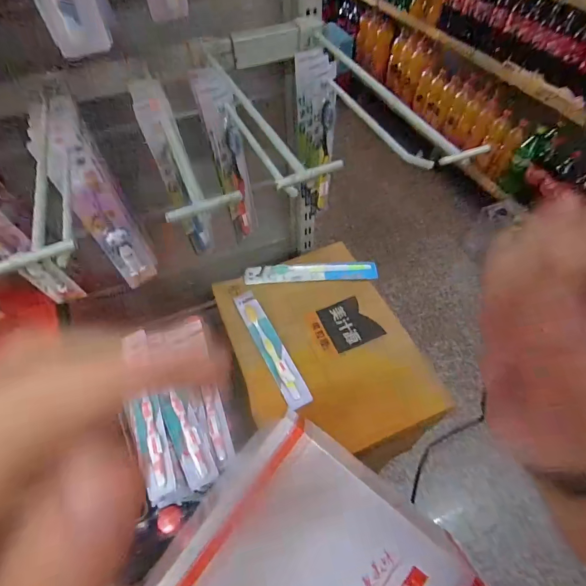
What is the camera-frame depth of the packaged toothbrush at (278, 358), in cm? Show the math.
Edge pixels: (243, 293), (304, 406)
Actual size across the line of sight ≈ 20.8 cm
Size in the image = √((304 - 243)² + (406 - 293)²) = 128 px
Focal length ≈ 350 px
Distance from the camera = focal length × actual size / size in the image = 350 × 20.8 / 128 = 56.9 cm
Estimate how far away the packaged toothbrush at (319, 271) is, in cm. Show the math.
Edge pixels: (244, 275), (377, 270)
Actual size across the line of sight ≈ 24.7 cm
Size in the image = √((377 - 244)² + (275 - 270)²) = 133 px
Distance from the camera = focal length × actual size / size in the image = 350 × 24.7 / 133 = 65.0 cm
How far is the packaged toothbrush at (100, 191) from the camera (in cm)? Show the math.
Edge pixels: (35, 102), (132, 288)
Actual size across the line of sight ≈ 23.7 cm
Size in the image = √((132 - 35)² + (288 - 102)²) = 210 px
Distance from the camera = focal length × actual size / size in the image = 350 × 23.7 / 210 = 39.5 cm
